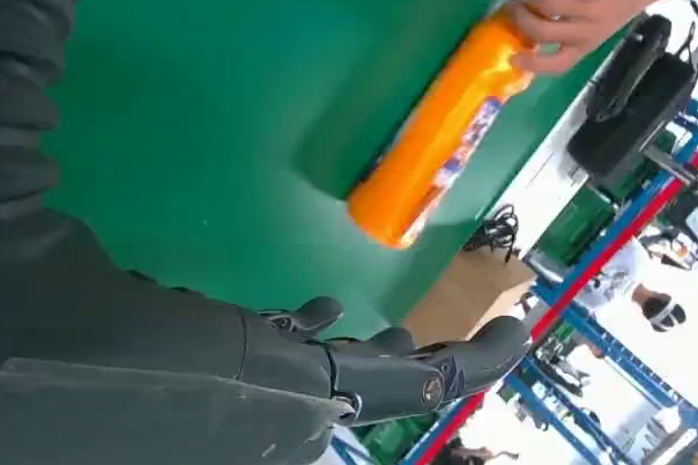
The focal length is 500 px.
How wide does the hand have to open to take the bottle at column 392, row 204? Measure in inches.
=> I'd say 2.7 in.
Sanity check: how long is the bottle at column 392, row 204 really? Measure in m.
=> Somewhere around 0.230 m.
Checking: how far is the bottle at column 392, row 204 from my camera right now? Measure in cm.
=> Around 47.4 cm.
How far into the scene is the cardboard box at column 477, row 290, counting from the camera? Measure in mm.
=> 846 mm or so.
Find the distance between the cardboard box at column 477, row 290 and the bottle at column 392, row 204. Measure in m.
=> I'd say 0.421 m.
